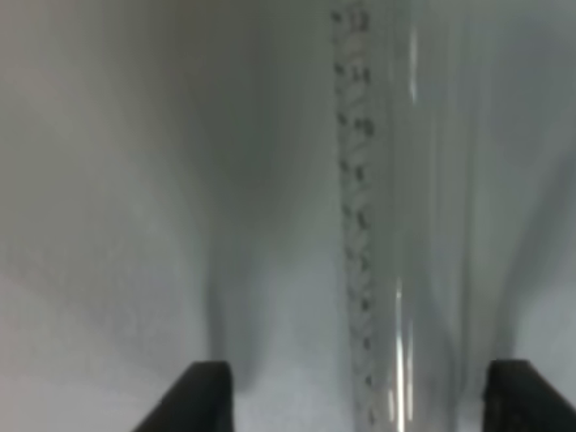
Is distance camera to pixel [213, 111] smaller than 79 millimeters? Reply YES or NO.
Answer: NO
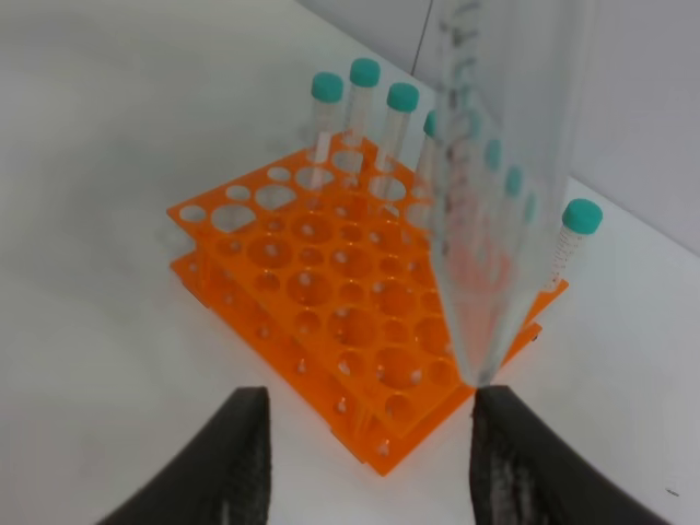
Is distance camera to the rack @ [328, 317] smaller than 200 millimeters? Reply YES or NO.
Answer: NO
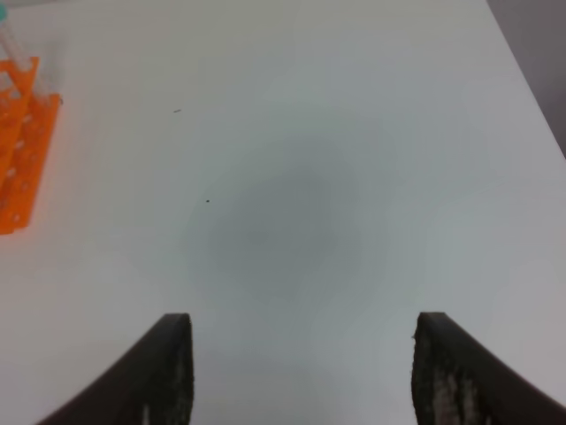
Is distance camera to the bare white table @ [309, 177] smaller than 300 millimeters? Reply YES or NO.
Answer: NO
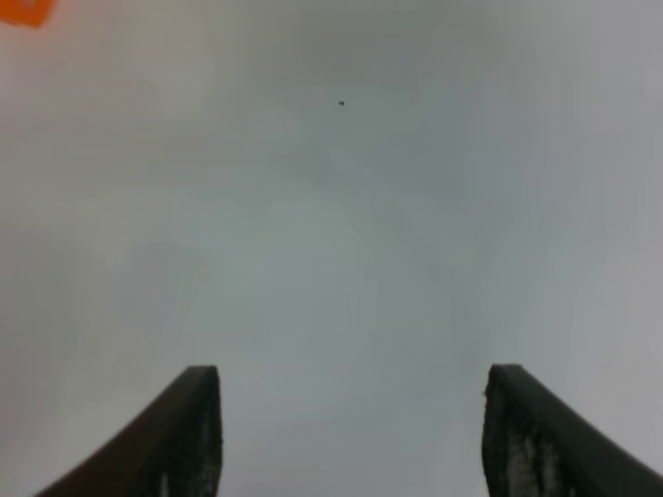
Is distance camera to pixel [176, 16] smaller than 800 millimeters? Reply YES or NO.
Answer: YES
